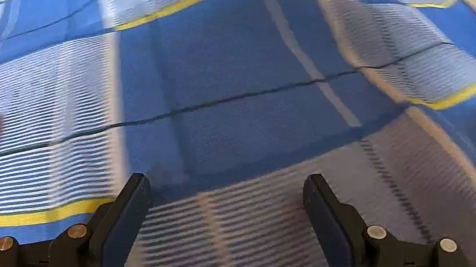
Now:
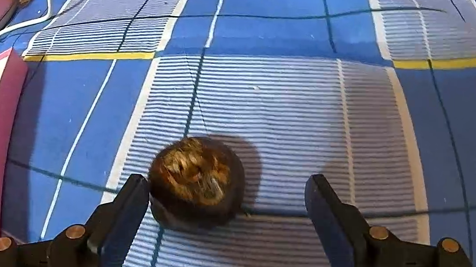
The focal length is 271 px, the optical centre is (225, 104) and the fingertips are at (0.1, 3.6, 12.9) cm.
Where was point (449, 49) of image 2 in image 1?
out of view
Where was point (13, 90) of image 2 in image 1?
out of view
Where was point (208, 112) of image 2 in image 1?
out of view
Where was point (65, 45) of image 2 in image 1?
out of view
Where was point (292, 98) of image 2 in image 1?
[31, 78]
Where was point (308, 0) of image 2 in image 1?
[59, 8]
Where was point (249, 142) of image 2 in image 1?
out of view
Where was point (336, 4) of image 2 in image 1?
[76, 4]
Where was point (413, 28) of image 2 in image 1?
out of view
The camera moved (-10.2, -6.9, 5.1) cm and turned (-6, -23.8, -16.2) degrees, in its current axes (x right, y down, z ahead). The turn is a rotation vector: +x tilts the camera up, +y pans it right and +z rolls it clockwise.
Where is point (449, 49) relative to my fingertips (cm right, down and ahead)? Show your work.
Same point in image 1: out of view, so can't triangulate
Depth ≈ 15.3 cm
Right of the camera ≈ 17.3 cm
Down from the camera ≈ -4.3 cm
Offset = (right, down, depth) - fingertips = (17.3, -4.3, 15.3) - (0.1, 3.6, 12.9) = (17.2, -7.9, 2.4) cm
Between the fingers? no
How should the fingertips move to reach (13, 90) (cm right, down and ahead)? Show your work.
Same point in image 1: out of view, so can't triangulate
Depth ≈ 19.0 cm
Right of the camera ≈ -19.2 cm
Down from the camera ≈ -1.3 cm
Offset = (right, down, depth) - fingertips = (-19.2, -1.3, 19.0) - (0.1, 3.6, 12.9) = (-19.3, -4.9, 6.1) cm
Between the fingers? no
